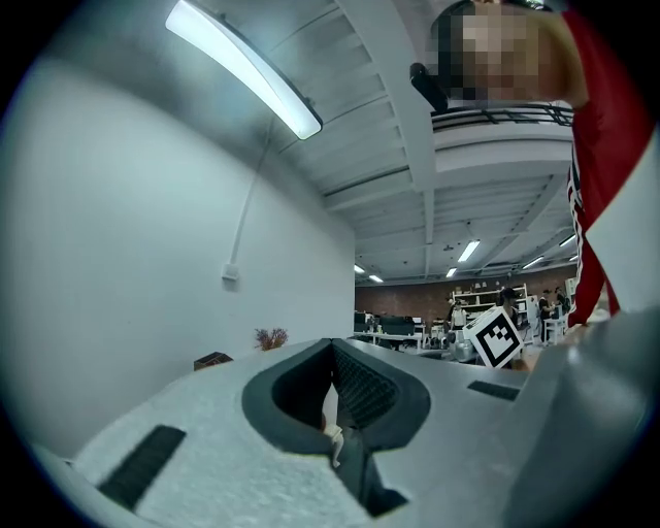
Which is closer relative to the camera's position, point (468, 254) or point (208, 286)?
point (208, 286)

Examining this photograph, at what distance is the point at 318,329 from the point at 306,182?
1741mm

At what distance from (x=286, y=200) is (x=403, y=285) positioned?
5.326 meters

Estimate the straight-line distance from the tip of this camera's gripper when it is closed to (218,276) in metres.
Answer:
1.012

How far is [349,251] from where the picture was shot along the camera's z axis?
8.580 feet

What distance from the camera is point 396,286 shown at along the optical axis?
5.562 metres

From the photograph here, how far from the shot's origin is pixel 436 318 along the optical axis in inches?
184.74

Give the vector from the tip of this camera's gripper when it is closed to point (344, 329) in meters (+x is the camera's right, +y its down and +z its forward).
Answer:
(0.224, 0.952, 2.066)

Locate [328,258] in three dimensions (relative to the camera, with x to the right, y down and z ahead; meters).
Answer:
(-0.010, -0.041, 1.993)

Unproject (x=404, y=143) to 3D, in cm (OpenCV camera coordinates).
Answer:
(61.3, -95.6, 101.1)

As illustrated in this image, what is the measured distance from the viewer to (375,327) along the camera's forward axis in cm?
410.5

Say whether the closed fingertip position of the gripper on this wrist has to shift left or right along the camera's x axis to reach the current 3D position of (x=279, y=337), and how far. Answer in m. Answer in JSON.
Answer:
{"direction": "left", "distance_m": 0.348}

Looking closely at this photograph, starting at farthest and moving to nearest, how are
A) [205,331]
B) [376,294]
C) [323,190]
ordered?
[376,294]
[323,190]
[205,331]

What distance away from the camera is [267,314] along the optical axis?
1.122 metres

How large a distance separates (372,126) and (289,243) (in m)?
1.311

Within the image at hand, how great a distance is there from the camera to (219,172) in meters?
0.868

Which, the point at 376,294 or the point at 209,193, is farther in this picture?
the point at 376,294

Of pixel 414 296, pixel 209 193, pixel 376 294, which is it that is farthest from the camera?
pixel 376 294

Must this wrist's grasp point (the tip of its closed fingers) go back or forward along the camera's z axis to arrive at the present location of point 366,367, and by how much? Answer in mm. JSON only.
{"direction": "back", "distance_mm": 39}

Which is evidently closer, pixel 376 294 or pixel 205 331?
pixel 205 331

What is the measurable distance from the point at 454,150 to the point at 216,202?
217.2 cm

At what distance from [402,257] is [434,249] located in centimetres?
93.1

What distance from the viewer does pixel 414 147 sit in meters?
1.020

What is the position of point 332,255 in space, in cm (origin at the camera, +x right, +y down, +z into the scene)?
(4.6, -8.5, 210.8)

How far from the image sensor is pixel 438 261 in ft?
13.575

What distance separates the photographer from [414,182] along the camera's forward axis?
138.0 cm

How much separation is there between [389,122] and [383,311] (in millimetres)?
5674
